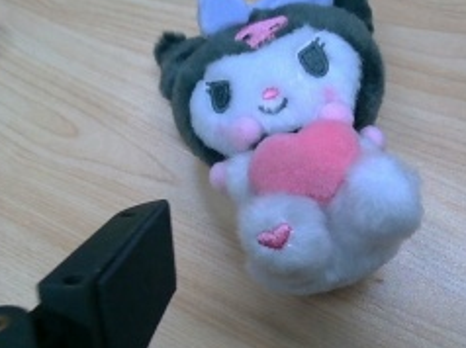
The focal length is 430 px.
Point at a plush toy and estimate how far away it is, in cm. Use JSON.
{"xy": [273, 81], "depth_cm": 12.8}
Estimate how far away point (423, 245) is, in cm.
15.5
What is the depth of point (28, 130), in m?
0.175
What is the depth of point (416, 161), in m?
0.170
